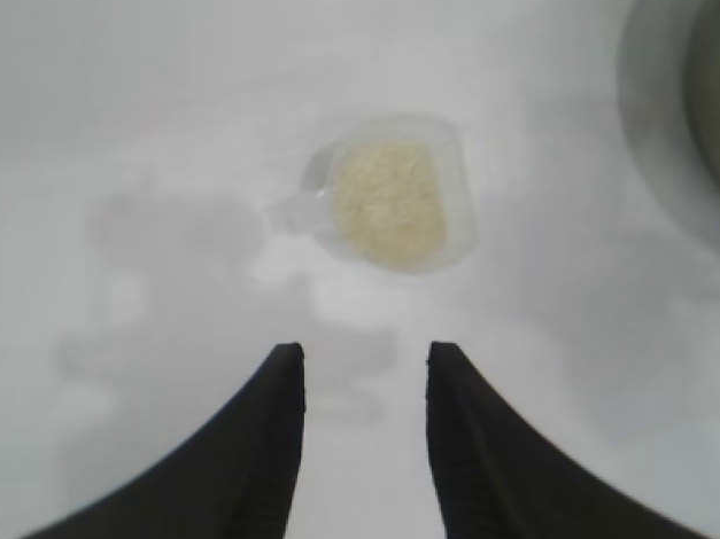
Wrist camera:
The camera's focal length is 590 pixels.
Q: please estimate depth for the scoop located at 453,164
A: 33.1 centimeters
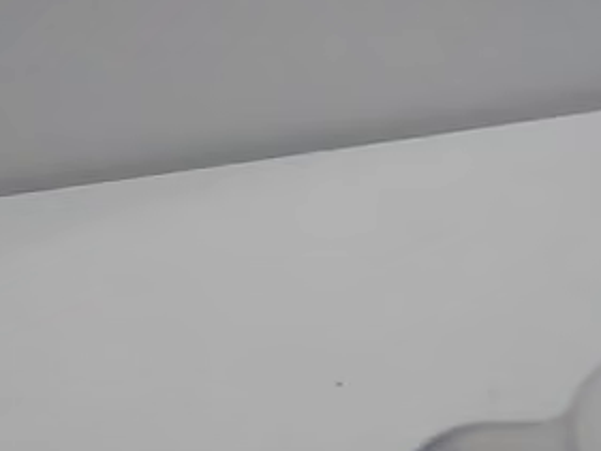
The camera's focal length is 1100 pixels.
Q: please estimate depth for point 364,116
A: 36.0 centimeters
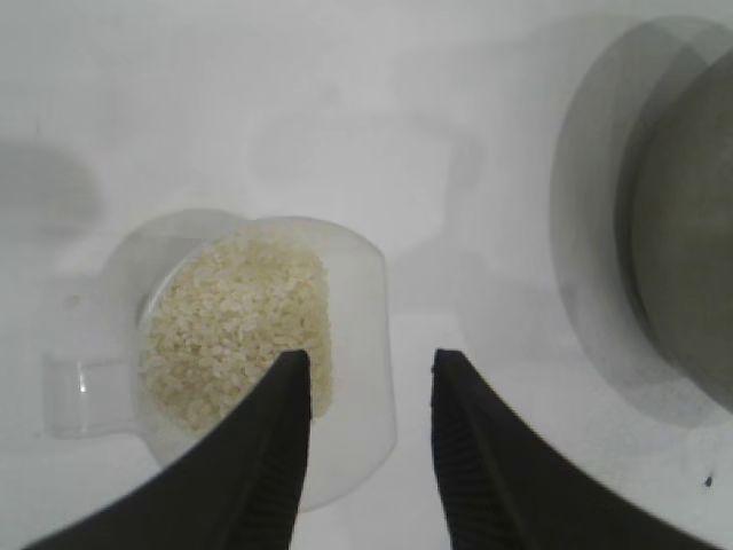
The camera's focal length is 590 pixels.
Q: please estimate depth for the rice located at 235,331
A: 17.0 centimeters
